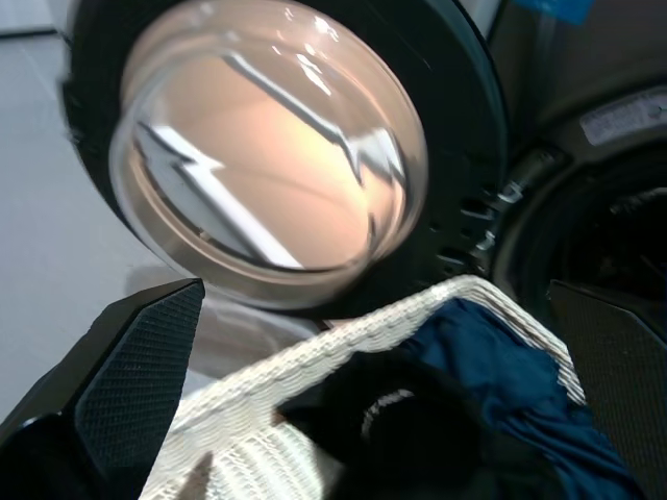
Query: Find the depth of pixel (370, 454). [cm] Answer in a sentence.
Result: The camera sees pixel (370, 454) at a depth of 29.0 cm.
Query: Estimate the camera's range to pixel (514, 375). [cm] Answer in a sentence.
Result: From the viewpoint of this photo, pixel (514, 375) is 36.0 cm away.
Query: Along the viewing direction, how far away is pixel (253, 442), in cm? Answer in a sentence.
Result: The depth at pixel (253, 442) is 31.2 cm.
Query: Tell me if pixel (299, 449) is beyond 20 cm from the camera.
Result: yes
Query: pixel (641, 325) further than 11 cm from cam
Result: no
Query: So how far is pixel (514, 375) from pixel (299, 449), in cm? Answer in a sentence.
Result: A straight line from pixel (514, 375) to pixel (299, 449) would be 19.7 cm long.
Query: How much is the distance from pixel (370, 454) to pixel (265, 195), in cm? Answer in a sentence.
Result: The distance separating pixel (370, 454) and pixel (265, 195) is roughly 22.4 cm.
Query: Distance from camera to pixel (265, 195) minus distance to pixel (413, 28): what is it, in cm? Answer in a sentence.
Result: How much farther pixel (265, 195) is than pixel (413, 28) from the camera: 7.7 cm.
